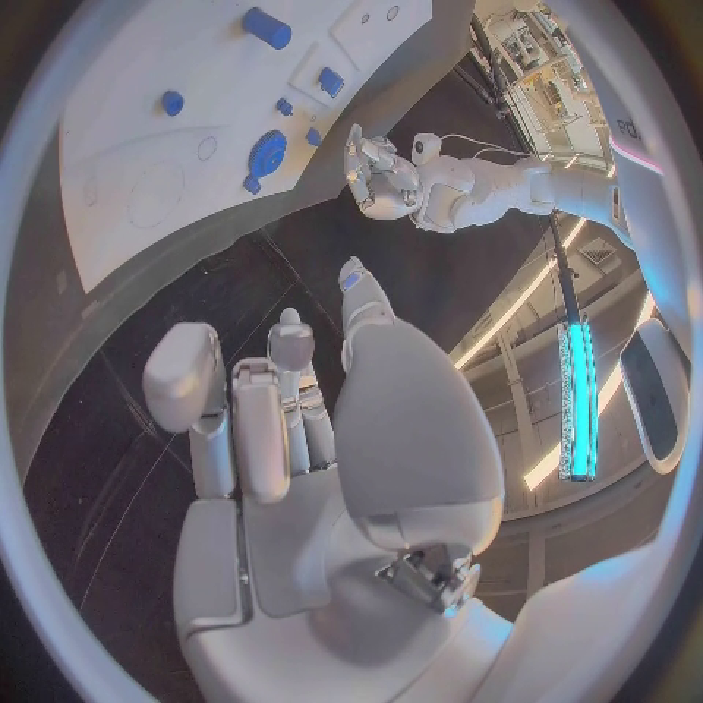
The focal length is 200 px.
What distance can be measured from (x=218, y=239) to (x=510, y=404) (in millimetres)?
3097

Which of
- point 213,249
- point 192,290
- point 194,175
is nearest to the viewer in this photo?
point 194,175

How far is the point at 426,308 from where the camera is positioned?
1022 mm

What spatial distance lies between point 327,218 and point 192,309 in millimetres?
602

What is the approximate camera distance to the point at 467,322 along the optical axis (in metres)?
1.11

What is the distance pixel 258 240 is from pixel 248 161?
62.1cm

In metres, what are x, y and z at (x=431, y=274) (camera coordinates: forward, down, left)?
(0.935, -0.317, -0.445)

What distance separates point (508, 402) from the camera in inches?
80.86

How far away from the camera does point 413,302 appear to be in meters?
0.99

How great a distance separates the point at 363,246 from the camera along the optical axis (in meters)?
0.84

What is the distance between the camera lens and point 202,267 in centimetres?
57.4

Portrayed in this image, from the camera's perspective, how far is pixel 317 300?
3.002 feet

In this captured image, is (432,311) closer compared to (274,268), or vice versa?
(274,268)

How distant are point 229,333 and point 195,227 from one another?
0.53 meters

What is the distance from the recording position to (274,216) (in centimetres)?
40.3

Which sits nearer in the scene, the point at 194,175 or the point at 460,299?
the point at 194,175

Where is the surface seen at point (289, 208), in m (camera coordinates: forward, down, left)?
(0.443, -0.292, 0.143)

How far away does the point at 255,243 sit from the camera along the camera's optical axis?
2.406 ft

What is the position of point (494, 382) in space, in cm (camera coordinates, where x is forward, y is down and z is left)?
(223.3, 34.8, -203.6)

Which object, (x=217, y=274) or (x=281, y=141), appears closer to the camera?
(x=281, y=141)

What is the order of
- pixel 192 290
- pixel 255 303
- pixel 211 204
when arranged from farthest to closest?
pixel 255 303
pixel 192 290
pixel 211 204

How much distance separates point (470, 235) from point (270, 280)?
1.02 m

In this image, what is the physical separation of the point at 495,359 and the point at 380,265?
2.42m
